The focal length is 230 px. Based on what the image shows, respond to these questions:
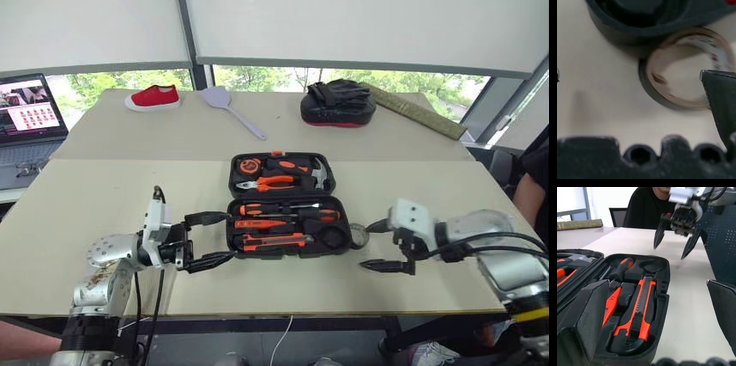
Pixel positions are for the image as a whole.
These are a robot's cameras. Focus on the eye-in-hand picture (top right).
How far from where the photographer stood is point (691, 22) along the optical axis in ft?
0.391

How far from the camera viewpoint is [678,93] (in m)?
0.129

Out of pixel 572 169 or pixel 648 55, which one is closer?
pixel 572 169

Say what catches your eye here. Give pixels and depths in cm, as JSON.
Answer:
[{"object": "small grey tape roll", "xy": [687, 74], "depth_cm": 13.3}]

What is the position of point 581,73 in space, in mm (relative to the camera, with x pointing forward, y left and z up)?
(124, 36, 9)

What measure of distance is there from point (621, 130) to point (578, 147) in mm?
73

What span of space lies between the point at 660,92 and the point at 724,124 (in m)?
0.041

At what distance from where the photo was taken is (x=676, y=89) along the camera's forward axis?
0.129 meters

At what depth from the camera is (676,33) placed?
127 millimetres

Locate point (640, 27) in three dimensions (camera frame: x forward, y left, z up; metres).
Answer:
(0.125, 0.003, 0.034)

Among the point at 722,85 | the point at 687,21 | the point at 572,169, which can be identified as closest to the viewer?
the point at 572,169

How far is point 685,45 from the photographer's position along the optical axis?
0.136 m

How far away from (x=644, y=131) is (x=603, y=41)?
0.055 m

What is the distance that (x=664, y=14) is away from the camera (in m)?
0.122

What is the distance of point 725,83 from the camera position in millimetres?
90

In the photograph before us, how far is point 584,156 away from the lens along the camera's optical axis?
1.99 inches

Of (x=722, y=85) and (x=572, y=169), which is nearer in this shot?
(x=572, y=169)
